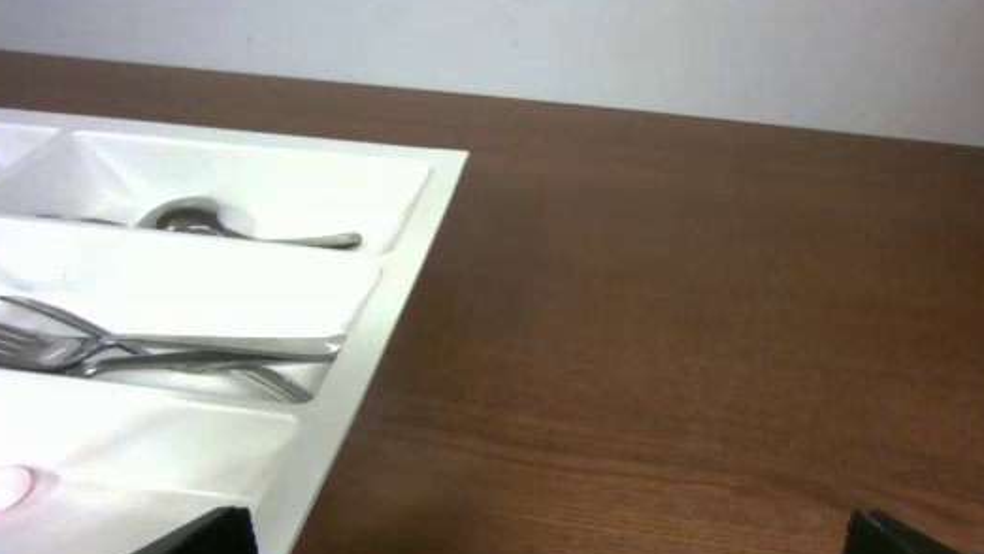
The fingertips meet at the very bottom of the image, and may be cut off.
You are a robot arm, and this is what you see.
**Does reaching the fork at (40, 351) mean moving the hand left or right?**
left

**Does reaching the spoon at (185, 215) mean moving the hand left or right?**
left

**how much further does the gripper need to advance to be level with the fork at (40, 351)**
7.8 inches

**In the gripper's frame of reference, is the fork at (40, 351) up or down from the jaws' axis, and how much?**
down: 2.9 inches

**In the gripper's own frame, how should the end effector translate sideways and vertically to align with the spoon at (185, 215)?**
left: 9.2 inches, down: 1.3 inches

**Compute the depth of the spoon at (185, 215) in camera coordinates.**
15.4 inches

